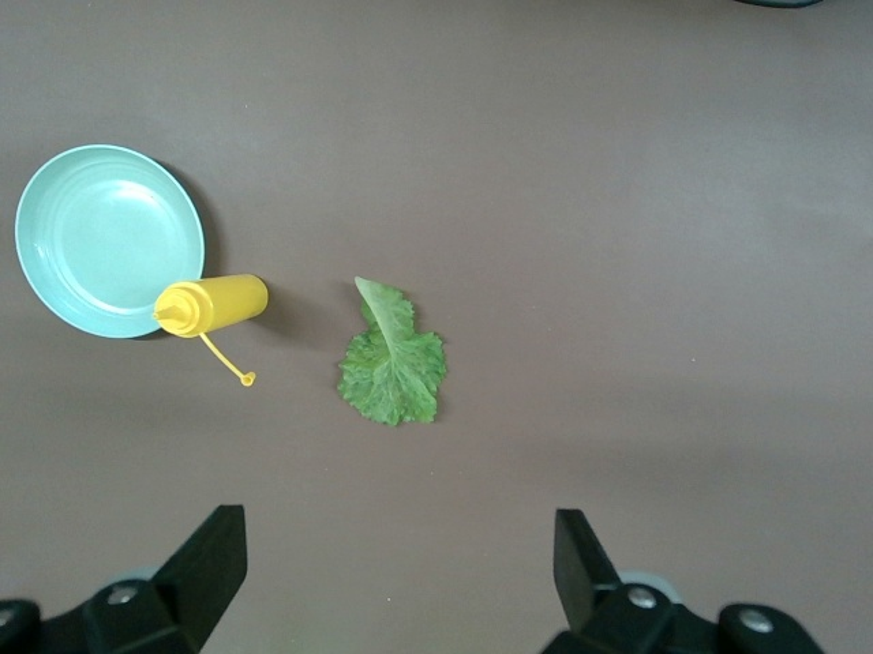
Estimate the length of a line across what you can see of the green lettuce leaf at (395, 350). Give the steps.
Physical size ≈ 14.1 cm
Edges: (383, 423), (405, 300)
Apparent size = √((405 - 383)² + (423 - 300)²) = 125 px
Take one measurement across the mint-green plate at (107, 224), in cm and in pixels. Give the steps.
Physical size ≈ 19.6 cm
Edges: (49, 309), (163, 169)
Apparent size = √((163 - 49)² + (309 - 169)²) = 181 px
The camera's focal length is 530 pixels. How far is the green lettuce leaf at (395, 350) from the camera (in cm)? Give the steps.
Distance from the camera = focal length · physical size / apparent size = 530 · 14.1 / 125 = 59.8 cm
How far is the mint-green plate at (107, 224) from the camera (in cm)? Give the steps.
Distance from the camera = focal length · physical size / apparent size = 530 · 19.6 / 181 = 57.4 cm
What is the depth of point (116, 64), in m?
0.539
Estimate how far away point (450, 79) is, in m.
0.532
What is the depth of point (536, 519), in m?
0.606
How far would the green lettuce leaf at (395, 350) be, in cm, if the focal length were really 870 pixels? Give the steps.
Distance from the camera = focal length · physical size / apparent size = 870 · 14.1 / 125 = 98.1 cm
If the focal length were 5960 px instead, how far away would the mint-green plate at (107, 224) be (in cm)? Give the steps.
Distance from the camera = focal length · physical size / apparent size = 5960 · 19.6 / 181 = 645.4 cm
